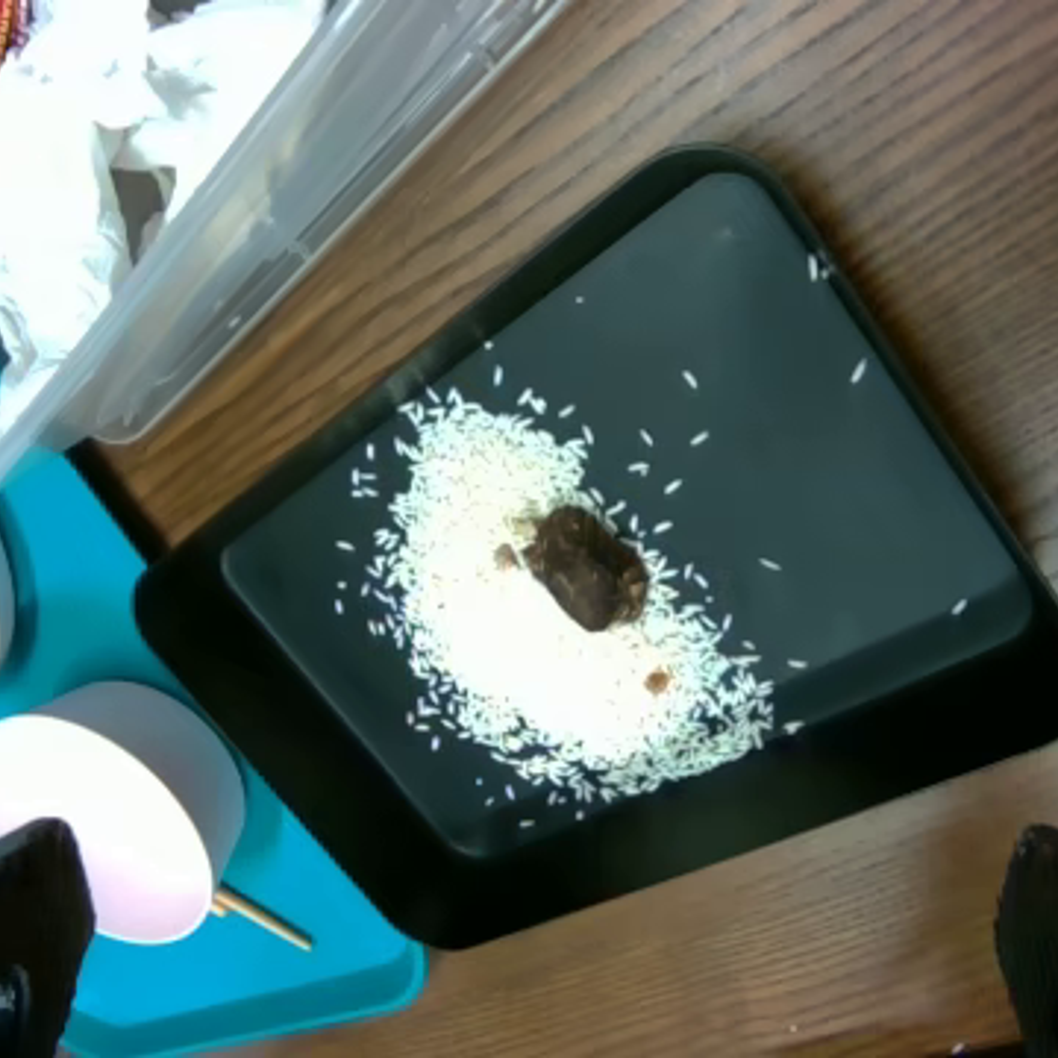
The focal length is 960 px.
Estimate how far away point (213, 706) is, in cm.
35.5
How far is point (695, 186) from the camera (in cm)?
26.0
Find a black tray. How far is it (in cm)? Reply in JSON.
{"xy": [680, 283], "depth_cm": 27.3}
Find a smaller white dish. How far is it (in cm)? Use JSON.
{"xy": [107, 762], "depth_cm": 37.3}
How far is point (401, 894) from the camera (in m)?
0.378
